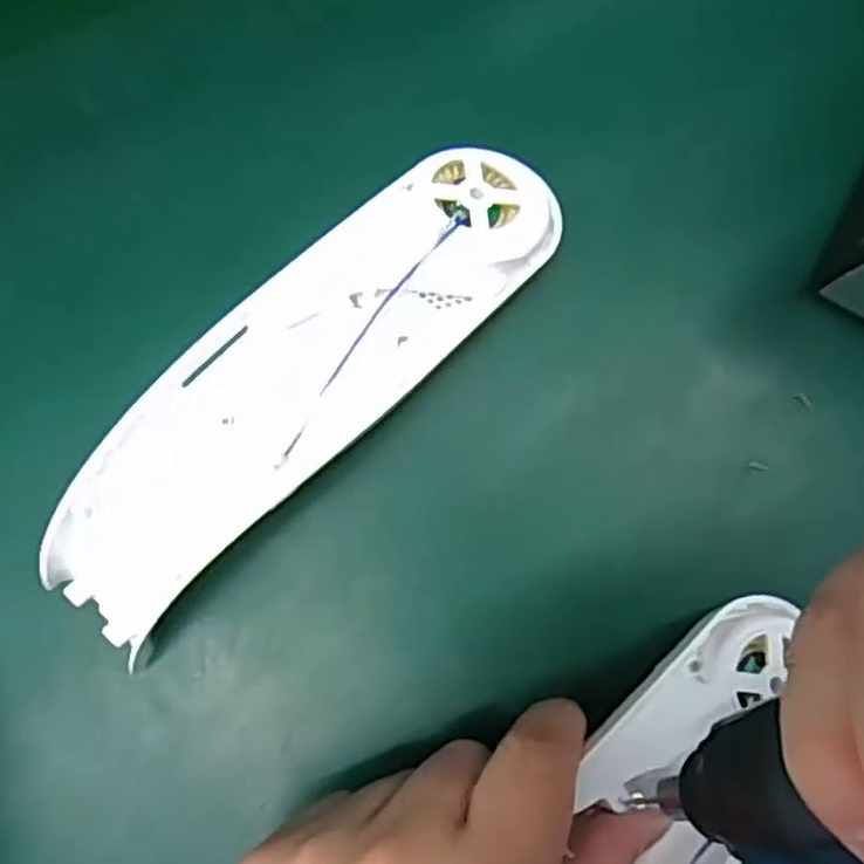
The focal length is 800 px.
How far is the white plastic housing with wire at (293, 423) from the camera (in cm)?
24.4
